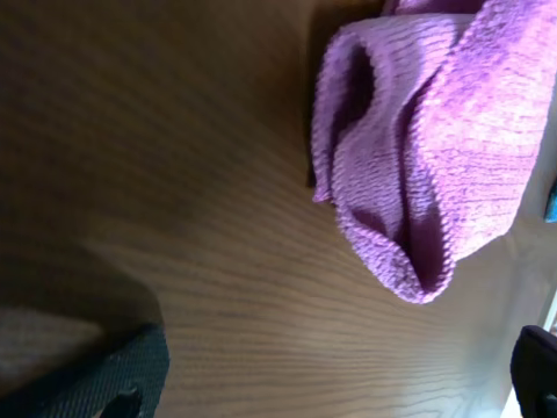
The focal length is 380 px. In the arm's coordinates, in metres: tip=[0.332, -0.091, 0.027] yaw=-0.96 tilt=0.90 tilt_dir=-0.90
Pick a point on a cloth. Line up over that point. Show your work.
Cloth: at (438, 138)
Going straight down, the gripper lands at: (231, 284)
Error right in the image ≈ 0.068 m
Error up in the image ≈ 0.039 m
Image right, in the arm's axes = (cos(yaw), sin(yaw)) = (cos(-0.96), sin(-0.96)) = (0.574, -0.819)
Image up, in the arm's axes = (-sin(yaw), cos(yaw)) = (0.819, 0.574)
Move = error right × image right + error up × image up = 0.068 × (0.574, -0.819) + 0.039 × (0.819, 0.574) = (0.071, -0.033) m
Goal = tip + move = (0.332, -0.091) + (0.071, -0.033) = (0.403, -0.124) m
Distance to move = √(0.071² + (-0.033)²) = 0.078 m
Lined up before moving (within 0.02 m)? 0.078 ≥ 0.02, so no
